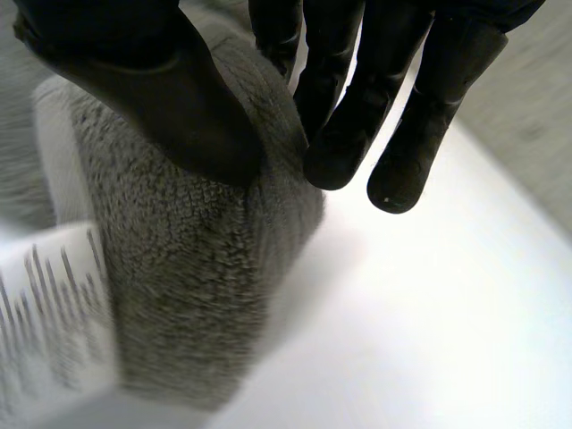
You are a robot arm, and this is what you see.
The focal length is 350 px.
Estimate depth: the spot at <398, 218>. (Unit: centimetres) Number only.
40.4

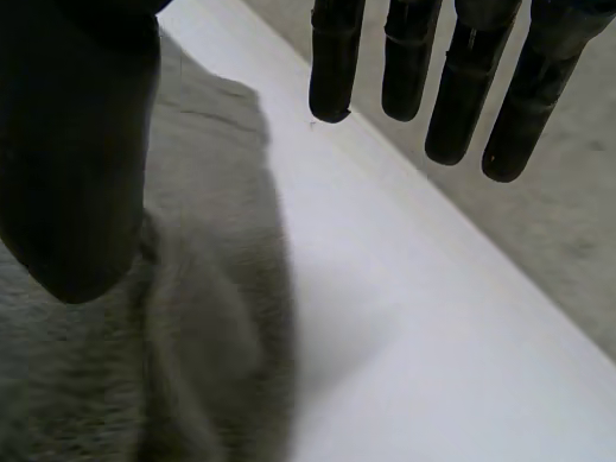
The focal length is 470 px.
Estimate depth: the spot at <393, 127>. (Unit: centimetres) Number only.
67.2

